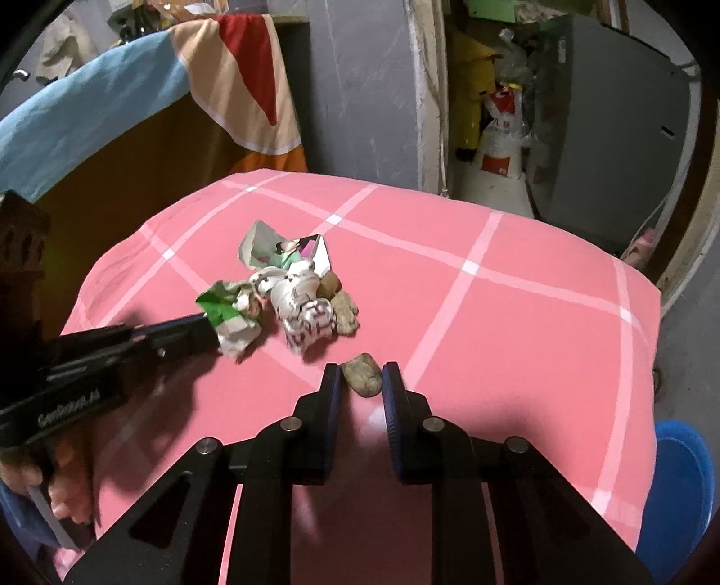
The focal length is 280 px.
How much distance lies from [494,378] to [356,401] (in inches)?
2.48

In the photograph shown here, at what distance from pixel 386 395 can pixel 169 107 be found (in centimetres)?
38.8

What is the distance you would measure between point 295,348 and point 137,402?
4.27 inches

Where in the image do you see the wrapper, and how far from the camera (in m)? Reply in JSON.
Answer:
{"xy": [306, 311], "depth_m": 0.125}

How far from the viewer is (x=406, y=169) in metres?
0.551

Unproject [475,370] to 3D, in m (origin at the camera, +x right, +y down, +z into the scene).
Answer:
(0.054, 0.032, 0.115)

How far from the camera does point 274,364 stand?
0.436 feet

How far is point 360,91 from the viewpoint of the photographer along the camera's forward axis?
1.442ft

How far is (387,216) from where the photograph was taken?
0.198m

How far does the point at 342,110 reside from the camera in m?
0.487

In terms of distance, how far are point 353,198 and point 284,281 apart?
11.4cm

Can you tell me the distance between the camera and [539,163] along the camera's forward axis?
2.746ft

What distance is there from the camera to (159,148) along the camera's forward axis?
239 millimetres

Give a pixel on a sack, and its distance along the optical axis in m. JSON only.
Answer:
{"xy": [500, 140], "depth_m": 1.048}

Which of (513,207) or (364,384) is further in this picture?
(513,207)

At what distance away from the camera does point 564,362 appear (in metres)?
0.100

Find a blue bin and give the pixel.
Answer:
(680, 491)

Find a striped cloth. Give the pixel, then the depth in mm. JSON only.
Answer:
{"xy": [234, 77], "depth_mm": 271}

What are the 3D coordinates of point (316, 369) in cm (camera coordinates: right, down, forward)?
(-2.0, 3.3, 12.9)

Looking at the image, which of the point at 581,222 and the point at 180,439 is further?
the point at 581,222

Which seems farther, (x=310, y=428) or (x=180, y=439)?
(x=180, y=439)
